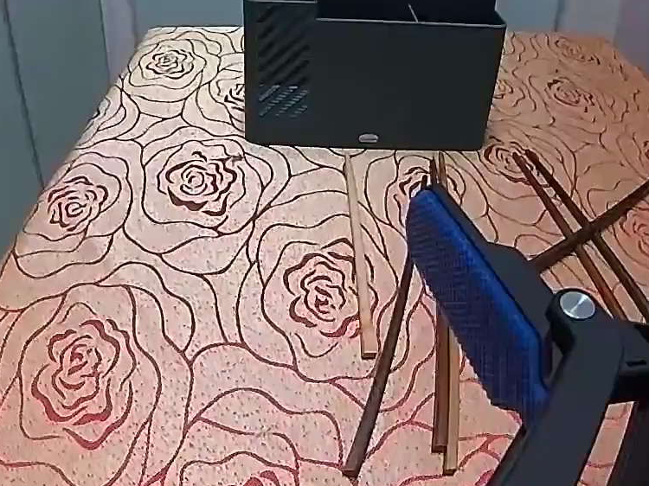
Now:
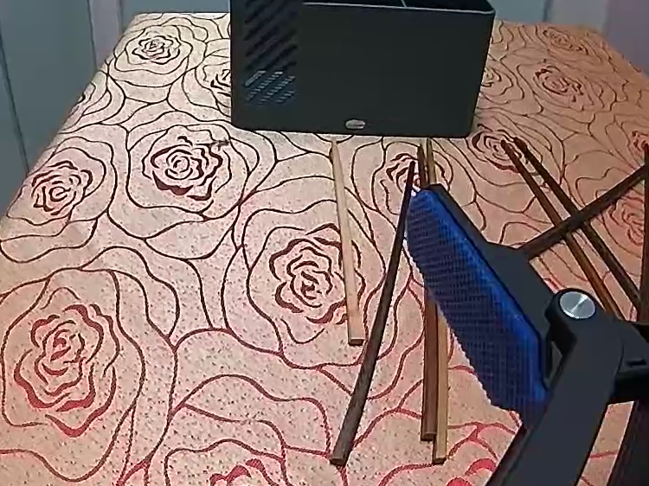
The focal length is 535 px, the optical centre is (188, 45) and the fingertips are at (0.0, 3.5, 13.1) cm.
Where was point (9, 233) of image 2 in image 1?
[26, 249]
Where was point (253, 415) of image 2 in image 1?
[267, 428]
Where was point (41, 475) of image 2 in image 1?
out of view
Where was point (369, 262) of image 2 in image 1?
[381, 276]
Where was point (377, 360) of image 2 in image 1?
[390, 373]
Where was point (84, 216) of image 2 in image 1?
[100, 232]
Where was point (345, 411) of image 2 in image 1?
[357, 424]
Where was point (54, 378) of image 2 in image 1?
[71, 392]
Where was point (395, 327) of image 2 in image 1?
[407, 340]
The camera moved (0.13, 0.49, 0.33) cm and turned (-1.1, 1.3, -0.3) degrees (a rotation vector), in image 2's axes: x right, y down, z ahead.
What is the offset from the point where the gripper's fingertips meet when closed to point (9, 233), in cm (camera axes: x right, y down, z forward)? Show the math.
In image 1: (26, 249)
Lens distortion: too large to triangulate
Depth by eye ≈ 32.4 cm
Right of the camera ≈ -11.8 cm
Down from the camera ≈ 12.5 cm
From the fingertips = (right, down, depth) - fingertips = (-11.8, 12.5, 32.4) - (0.0, 3.5, 13.1) = (-11.8, 9.0, 19.3) cm
Would the fingertips close on that exact spot? no
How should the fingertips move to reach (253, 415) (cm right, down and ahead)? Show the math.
In image 1: (267, 428)
Lens distortion: too large to triangulate
Depth by eye ≈ 20.3 cm
Right of the camera ≈ 3.0 cm
Down from the camera ≈ 17.2 cm
From the fingertips = (right, down, depth) - fingertips = (3.0, 17.2, 20.3) - (0.0, 3.5, 13.1) = (3.0, 13.7, 7.2) cm
Would the fingertips close on that exact spot? no
